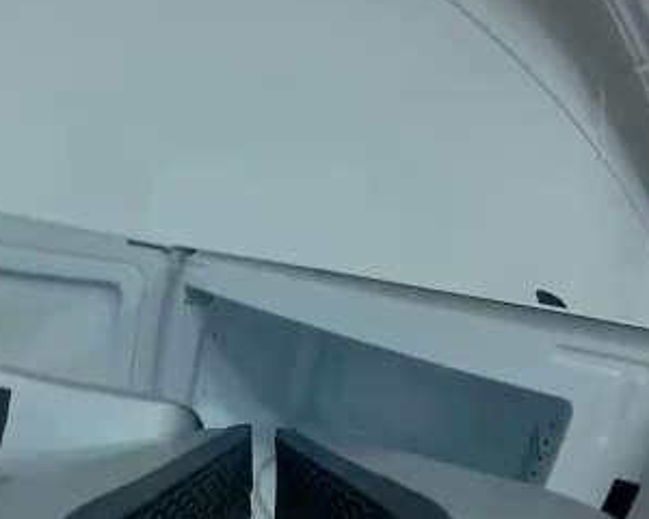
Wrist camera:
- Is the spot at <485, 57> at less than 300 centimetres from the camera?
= Yes
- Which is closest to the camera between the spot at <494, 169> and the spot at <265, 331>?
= spot at <265, 331>
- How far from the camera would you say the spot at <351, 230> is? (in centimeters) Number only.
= 92.4
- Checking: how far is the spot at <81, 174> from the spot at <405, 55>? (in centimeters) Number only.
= 100.9
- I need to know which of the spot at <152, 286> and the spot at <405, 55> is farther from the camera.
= spot at <405, 55>
